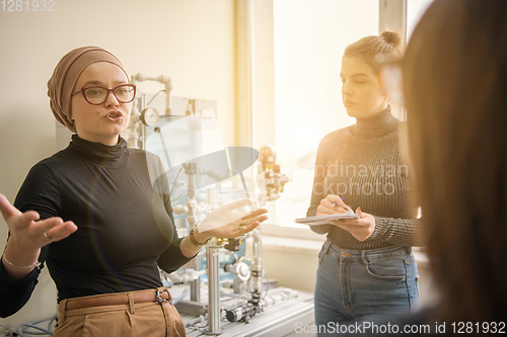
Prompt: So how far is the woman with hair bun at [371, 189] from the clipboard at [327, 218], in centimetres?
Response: I get 22.3 centimetres.

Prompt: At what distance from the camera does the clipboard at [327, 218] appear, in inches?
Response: Its depth is about 62.0 inches.

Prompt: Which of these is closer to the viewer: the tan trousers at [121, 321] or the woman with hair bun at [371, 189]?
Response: The tan trousers.

